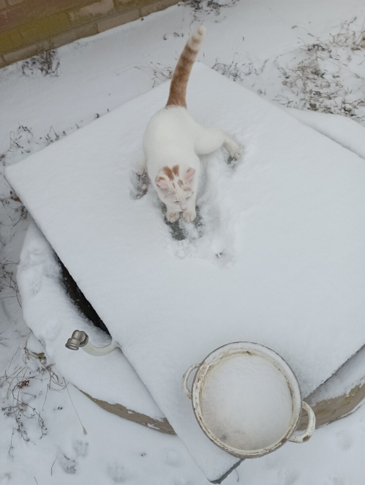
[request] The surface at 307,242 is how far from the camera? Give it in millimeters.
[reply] Around 1256 mm.
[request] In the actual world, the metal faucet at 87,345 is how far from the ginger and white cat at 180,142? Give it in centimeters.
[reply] Around 63.7 cm.
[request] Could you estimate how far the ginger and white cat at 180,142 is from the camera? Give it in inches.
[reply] Around 51.0 in.
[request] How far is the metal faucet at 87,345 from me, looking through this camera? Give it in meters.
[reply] Around 1.091 m.
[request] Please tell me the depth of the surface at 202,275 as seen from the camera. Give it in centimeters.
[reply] Around 124.7 cm.
